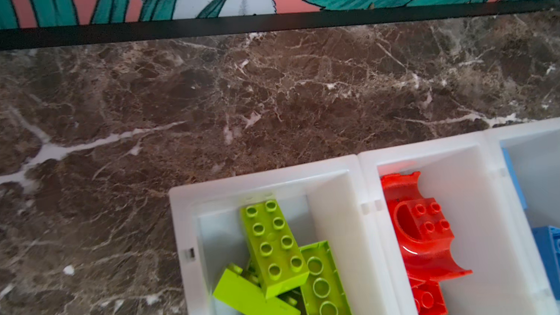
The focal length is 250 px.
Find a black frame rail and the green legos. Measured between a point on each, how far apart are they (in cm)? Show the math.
Black frame rail: pixel (238, 29), depth: about 27.3 cm
Green legos: pixel (277, 259), depth: about 17.6 cm
Difference in the image plane: about 21.3 cm
Depth difference = 27.3 - 17.6 = 9.7 cm
Straight-line distance = sqrt(difference in the image plane^2 + depth difference^2) = sqrt(21.3^2 + 9.7^2) = 23.4 cm
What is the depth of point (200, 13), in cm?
26.8
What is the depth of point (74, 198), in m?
0.191
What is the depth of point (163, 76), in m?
0.226
